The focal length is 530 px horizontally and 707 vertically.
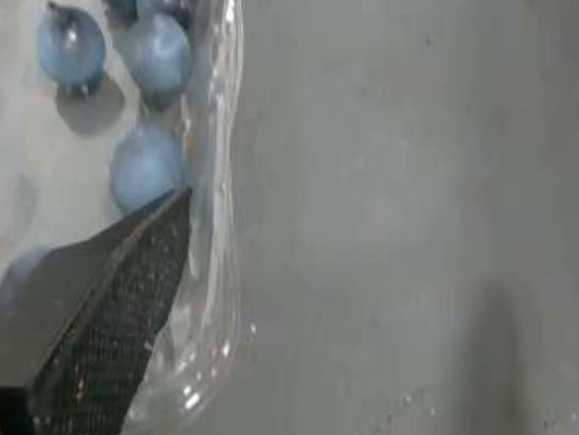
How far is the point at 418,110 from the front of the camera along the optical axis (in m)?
0.185

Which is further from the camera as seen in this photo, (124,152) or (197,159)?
(197,159)

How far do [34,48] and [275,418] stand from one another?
127mm

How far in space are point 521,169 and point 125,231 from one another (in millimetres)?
133

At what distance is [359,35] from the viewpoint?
0.662ft

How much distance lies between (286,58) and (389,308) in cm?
8.3

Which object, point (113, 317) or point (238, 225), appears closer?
point (113, 317)

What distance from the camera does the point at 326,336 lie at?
14.4 centimetres

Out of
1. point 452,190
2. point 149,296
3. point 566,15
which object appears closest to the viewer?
point 149,296

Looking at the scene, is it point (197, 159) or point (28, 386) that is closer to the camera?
point (28, 386)

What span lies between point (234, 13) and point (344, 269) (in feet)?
0.306

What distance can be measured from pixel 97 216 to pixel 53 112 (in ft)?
0.117

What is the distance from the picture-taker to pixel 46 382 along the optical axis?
76 mm

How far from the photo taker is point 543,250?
159 mm

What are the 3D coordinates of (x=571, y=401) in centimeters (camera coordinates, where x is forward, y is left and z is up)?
(13.6, -7.7, -3.8)

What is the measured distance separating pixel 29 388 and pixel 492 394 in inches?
4.34

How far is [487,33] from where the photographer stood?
0.208 m

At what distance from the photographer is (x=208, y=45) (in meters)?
0.195

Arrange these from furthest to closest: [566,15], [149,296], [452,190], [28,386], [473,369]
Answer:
[566,15] > [452,190] > [473,369] > [149,296] > [28,386]

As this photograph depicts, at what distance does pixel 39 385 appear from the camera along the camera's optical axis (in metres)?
0.075

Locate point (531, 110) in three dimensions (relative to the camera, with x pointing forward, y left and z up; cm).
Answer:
(18.9, -9.2, 3.0)

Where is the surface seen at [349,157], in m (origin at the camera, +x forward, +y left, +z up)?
(0.173, -0.020, 0.015)

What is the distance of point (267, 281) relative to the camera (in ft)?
0.494
